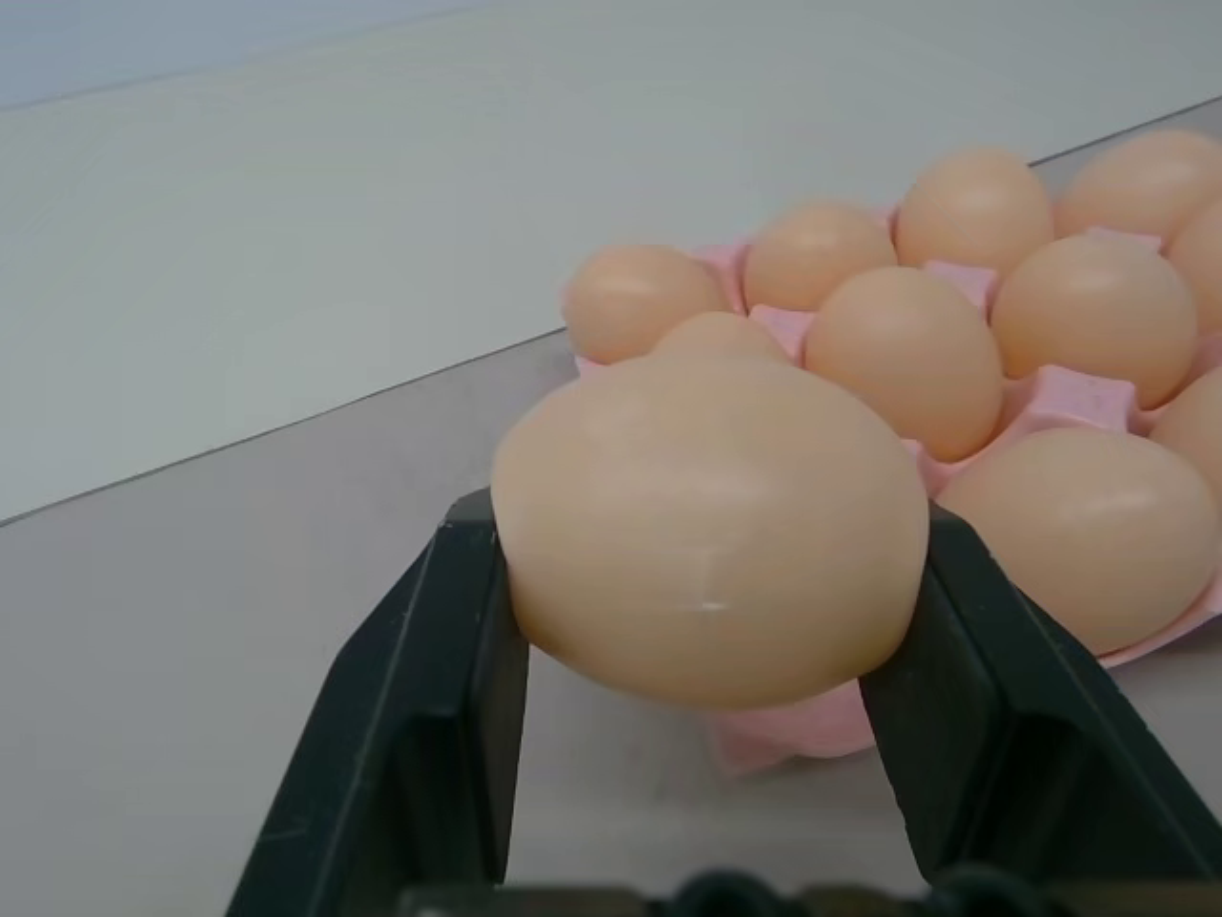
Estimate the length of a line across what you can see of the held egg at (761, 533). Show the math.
True span ≈ 4.2 cm
Opposite edges: (499, 533), (927, 533)
Apparent span = 927 - 499 = 428 px
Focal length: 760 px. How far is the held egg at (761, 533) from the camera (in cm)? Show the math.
Depth = focal length * true span / apparent span = 760 * 4.2 / 428 = 7.5 cm
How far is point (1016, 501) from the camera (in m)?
0.124
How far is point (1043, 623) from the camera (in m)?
0.068
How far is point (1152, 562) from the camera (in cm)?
11.5
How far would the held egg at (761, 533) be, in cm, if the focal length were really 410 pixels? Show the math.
Depth = focal length * true span / apparent span = 410 * 4.2 / 428 = 4.0 cm
